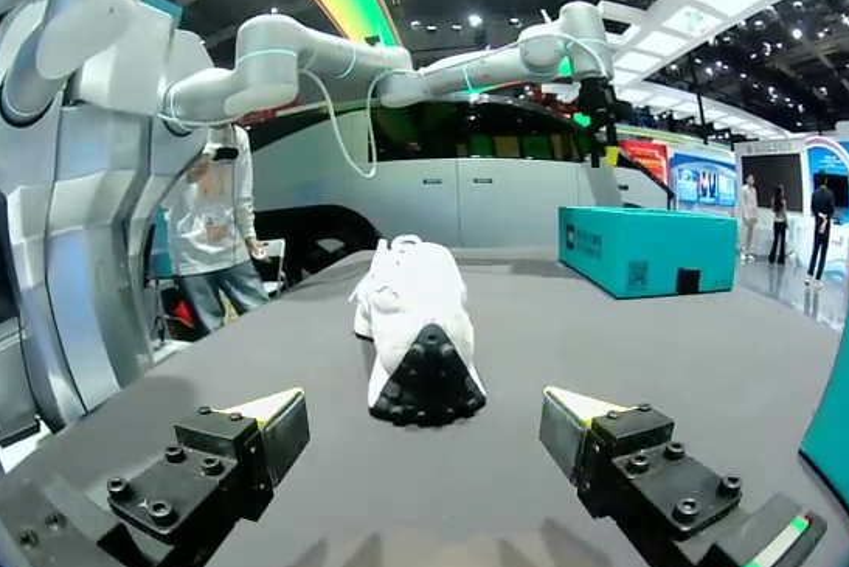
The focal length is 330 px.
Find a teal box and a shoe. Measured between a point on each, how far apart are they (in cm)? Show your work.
Teal box: pixel (632, 252), depth ≈ 44.6 cm
Shoe: pixel (408, 300), depth ≈ 22.1 cm
Gap across the image ≈ 35.0 cm
Depth gap = 44.6 - 22.1 = 22.5 cm
Straight-line distance = sqrt(gap across the image^2 + depth gap^2) = sqrt(35.0^2 + 22.5^2) = 41.6 cm
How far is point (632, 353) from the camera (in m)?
0.293
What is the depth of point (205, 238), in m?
1.202
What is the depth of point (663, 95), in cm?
502.8
